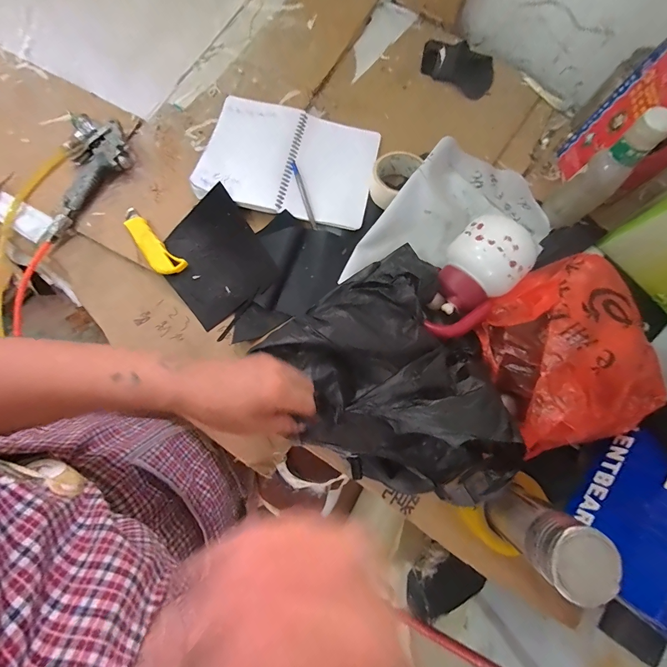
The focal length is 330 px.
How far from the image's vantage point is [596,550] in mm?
322

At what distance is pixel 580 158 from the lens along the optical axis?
1.882 ft

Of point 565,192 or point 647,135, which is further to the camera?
point 565,192

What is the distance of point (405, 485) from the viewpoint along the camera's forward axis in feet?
1.48

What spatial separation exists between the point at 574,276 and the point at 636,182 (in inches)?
9.26

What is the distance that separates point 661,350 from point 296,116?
0.68 metres

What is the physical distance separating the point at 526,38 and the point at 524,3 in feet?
0.19

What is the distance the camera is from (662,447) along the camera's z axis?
42.5cm

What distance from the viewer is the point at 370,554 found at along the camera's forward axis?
34.51 inches

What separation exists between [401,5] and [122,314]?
803 millimetres

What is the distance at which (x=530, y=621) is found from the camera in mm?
724

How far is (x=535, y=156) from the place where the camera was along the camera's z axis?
0.62 m

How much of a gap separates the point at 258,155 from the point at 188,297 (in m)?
0.27

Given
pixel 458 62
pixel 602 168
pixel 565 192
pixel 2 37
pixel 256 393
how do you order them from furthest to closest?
pixel 2 37 > pixel 458 62 > pixel 565 192 > pixel 602 168 > pixel 256 393

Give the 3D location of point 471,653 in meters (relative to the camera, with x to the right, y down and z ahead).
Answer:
(0.277, 0.642, 0.663)

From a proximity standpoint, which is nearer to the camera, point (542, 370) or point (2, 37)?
point (542, 370)

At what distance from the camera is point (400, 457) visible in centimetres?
43.5

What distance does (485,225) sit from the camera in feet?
1.51

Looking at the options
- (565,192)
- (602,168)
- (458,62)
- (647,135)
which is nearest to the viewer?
(647,135)

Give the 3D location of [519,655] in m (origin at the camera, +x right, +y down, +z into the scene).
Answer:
(0.391, 0.679, 0.697)

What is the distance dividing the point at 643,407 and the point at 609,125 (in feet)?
1.41

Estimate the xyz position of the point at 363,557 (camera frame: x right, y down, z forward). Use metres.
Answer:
(0.080, 0.597, 0.879)

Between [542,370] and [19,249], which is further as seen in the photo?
[19,249]
